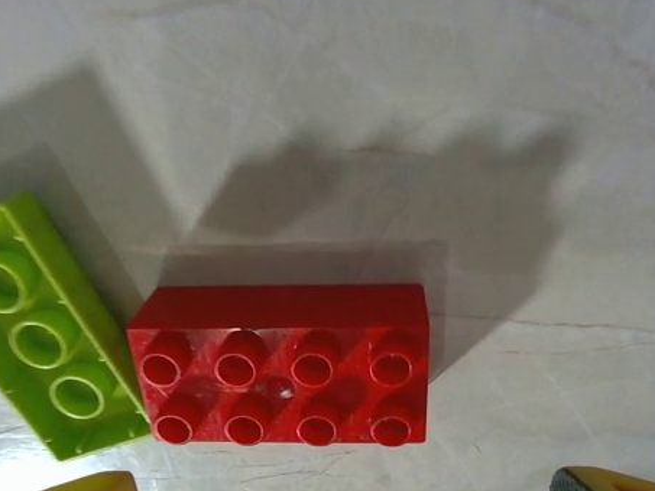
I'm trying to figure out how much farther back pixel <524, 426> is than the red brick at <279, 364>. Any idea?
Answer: About 25 mm
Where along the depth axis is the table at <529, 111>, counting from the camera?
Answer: About 115 mm
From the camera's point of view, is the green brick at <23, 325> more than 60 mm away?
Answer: Yes
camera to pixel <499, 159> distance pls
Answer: About 119 mm
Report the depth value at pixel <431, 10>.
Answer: About 109 mm
